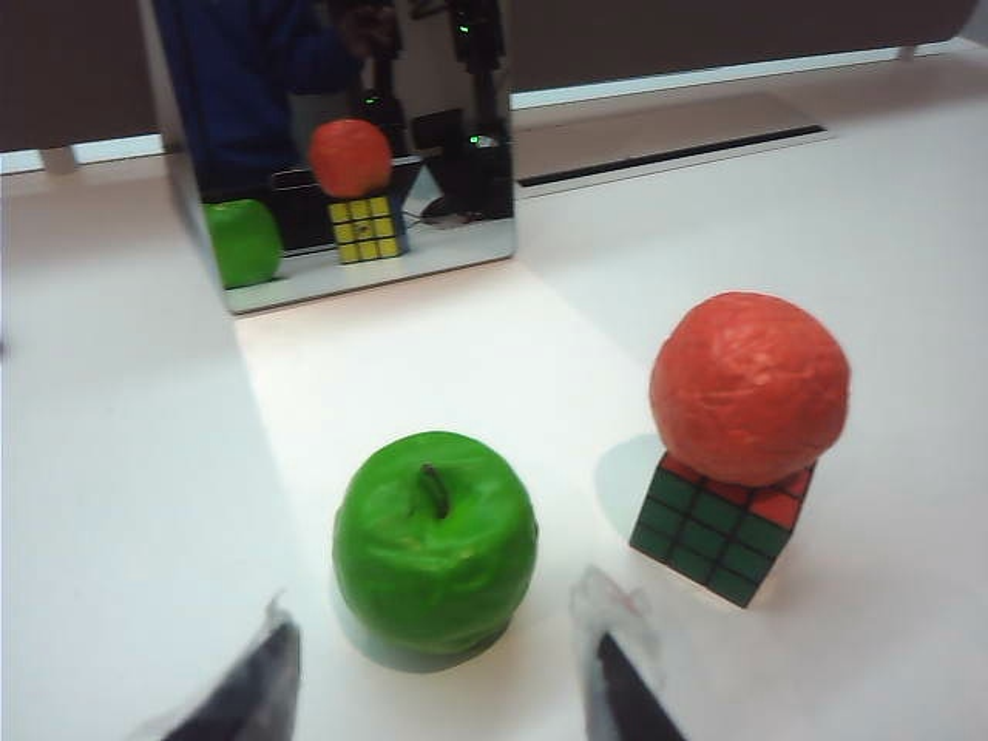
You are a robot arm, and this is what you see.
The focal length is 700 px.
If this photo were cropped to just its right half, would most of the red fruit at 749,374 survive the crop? yes
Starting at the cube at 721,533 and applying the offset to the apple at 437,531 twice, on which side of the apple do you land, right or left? left
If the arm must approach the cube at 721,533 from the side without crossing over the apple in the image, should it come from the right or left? right
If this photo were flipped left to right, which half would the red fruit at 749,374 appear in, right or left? left
